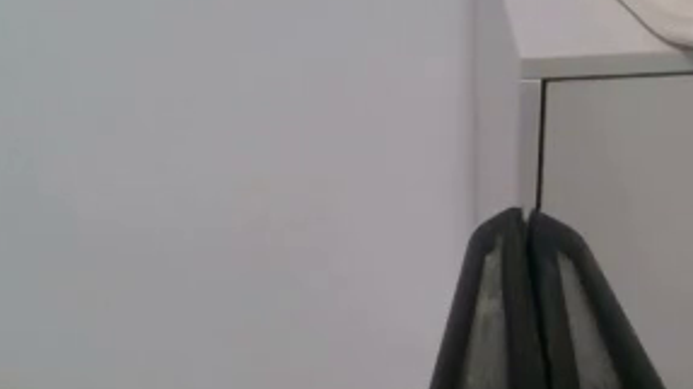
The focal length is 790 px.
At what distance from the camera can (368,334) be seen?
0.69 metres

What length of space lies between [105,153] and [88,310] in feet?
0.52

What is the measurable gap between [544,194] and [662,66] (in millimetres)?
65

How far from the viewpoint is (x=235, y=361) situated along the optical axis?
712 mm

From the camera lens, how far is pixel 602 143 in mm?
289

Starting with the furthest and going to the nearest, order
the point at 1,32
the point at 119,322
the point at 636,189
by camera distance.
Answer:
the point at 119,322 > the point at 1,32 > the point at 636,189

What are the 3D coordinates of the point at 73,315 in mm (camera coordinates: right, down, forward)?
(-227, 104, 687)

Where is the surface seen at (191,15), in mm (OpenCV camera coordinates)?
(-98, -114, 541)

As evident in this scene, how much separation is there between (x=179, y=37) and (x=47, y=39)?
0.280 ft

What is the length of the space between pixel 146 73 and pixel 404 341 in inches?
12.13

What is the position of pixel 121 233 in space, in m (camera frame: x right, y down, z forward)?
(-0.173, 0.032, 0.638)

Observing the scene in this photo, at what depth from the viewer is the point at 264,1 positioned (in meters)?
0.53

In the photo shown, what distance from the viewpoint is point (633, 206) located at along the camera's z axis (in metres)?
0.31

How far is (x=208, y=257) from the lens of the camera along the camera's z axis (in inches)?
25.45

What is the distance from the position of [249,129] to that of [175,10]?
0.306 ft

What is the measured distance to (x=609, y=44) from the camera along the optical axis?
27.5 cm

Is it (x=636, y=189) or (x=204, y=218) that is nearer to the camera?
(x=636, y=189)

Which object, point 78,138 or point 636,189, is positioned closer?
point 636,189

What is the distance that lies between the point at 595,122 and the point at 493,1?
3.70 inches

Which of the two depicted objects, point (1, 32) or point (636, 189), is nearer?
point (636, 189)

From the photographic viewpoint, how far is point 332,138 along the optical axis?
583 millimetres

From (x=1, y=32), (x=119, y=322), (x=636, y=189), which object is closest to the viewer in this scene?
(x=636, y=189)

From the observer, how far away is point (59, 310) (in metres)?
0.69
